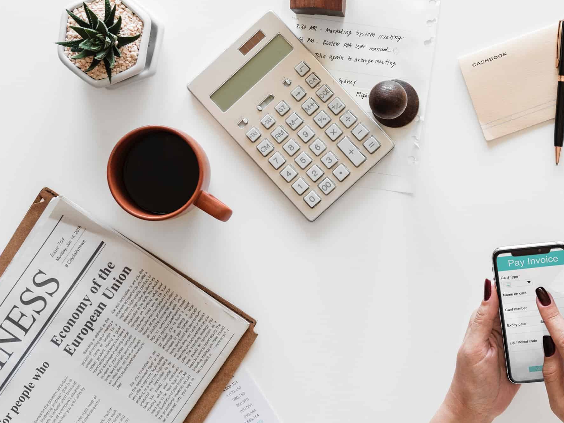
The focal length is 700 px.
The actual length of the coffee mug at (160, 175) is close to 127 mm.
Measured along its longest side, the copper ceramic mug at (192, 199) is about 124 mm.
In the real world, the longest dimension of the calculator is about 183 mm.
The real width of the calculator is roughly 113 mm.
Width-wise, the coffee mug at (160, 175) comes in at 90 mm.
The width across the copper ceramic mug at (192, 199) works out to 87 mm.
